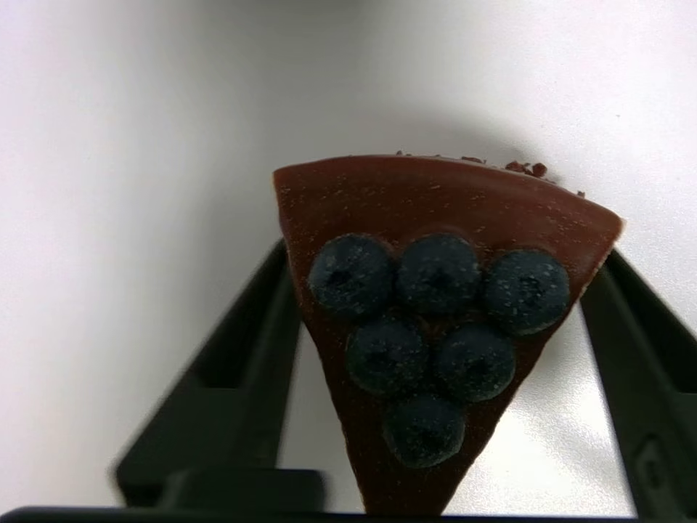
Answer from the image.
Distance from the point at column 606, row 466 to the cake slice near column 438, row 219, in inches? about 4.3 in
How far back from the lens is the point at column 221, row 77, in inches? about 5.9 in
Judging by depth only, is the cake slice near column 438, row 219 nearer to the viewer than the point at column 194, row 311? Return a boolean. true
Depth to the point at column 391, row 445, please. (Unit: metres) about 0.089 m
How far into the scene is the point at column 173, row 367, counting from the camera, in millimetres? about 156 mm
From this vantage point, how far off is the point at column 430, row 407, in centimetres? about 8.5 cm
